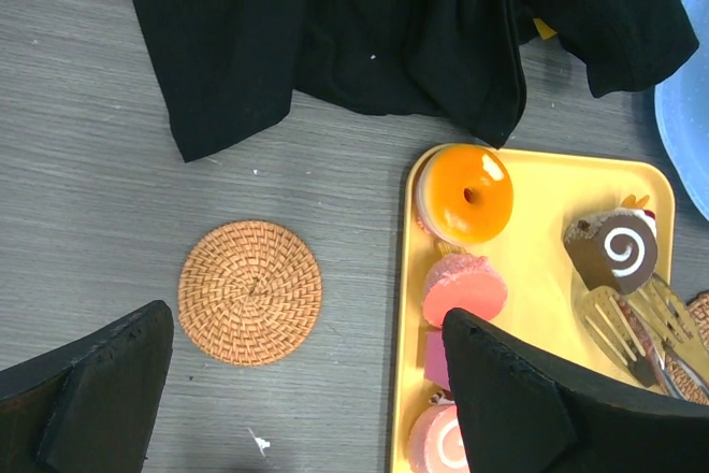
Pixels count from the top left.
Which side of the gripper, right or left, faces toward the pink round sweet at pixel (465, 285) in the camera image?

right

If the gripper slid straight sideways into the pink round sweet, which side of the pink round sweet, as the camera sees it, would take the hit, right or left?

left

